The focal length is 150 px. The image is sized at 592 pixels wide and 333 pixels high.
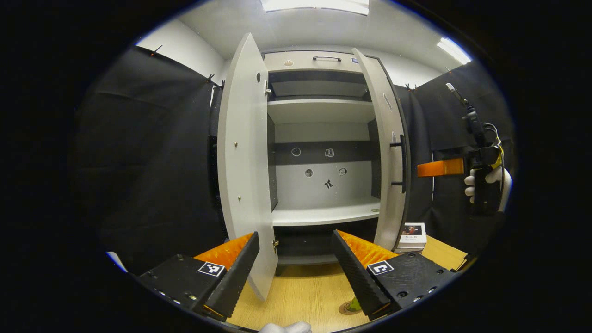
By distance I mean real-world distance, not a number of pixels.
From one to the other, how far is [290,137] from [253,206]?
46.4cm

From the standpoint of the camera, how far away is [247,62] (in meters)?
0.230

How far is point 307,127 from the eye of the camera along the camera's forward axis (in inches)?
26.37

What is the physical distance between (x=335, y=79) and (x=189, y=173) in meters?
0.958

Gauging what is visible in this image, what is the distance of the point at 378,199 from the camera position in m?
0.610

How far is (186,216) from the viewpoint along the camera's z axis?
668 mm

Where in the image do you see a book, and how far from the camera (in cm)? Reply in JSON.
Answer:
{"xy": [411, 235], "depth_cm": 45.9}

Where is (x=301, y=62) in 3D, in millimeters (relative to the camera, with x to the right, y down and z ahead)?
(24, -452, 418)

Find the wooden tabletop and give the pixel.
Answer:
(305, 292)

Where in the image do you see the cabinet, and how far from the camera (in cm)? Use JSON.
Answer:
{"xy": [323, 138], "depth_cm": 67.0}

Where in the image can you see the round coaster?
(344, 309)

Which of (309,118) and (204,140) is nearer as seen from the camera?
(309,118)

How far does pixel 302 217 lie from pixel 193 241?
2.564 feet

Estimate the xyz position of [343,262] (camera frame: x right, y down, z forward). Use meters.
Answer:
(0.041, 0.092, 0.098)

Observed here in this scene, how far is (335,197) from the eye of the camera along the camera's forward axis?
0.677 meters

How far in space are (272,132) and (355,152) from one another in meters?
0.408

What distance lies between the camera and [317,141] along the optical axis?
0.670 m

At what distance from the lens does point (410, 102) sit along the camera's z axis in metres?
0.760

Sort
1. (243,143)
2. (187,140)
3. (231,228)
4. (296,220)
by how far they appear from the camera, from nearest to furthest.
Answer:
(231,228) → (243,143) → (296,220) → (187,140)

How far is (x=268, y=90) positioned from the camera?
1.380ft

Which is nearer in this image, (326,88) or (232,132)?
(232,132)
